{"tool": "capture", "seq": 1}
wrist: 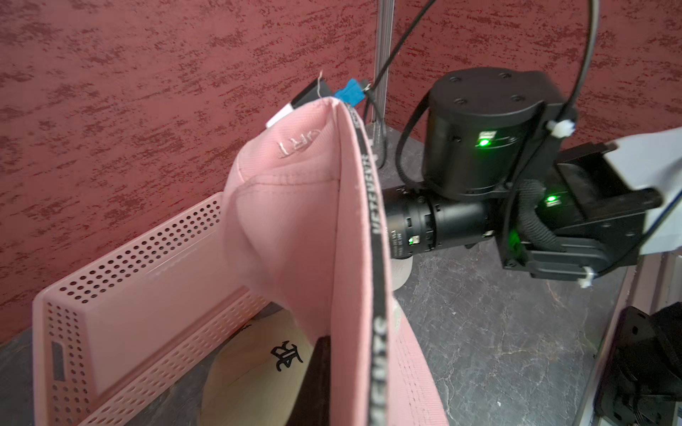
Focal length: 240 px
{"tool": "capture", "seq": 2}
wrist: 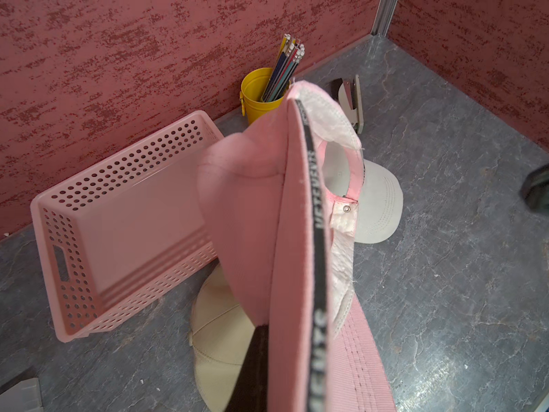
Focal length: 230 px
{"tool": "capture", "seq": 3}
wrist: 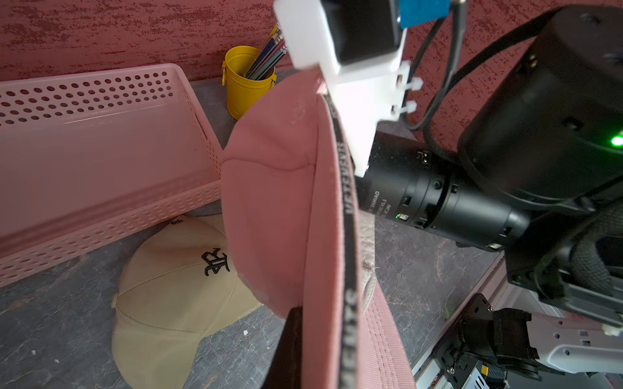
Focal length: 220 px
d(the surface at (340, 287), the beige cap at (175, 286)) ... 29 centimeters
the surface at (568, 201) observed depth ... 11 centimeters
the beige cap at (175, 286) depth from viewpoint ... 27 centimeters
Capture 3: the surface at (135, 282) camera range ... 26 centimeters
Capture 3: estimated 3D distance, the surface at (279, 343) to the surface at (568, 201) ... 14 centimeters
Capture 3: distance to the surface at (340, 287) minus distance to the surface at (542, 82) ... -3 centimeters
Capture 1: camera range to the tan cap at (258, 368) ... 31 centimeters
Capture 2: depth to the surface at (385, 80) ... 60 centimeters
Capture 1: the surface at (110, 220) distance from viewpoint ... 48 centimeters
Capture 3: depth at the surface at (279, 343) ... 7 centimeters
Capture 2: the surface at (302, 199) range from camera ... 7 centimeters
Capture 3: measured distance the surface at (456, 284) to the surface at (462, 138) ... 51 centimeters
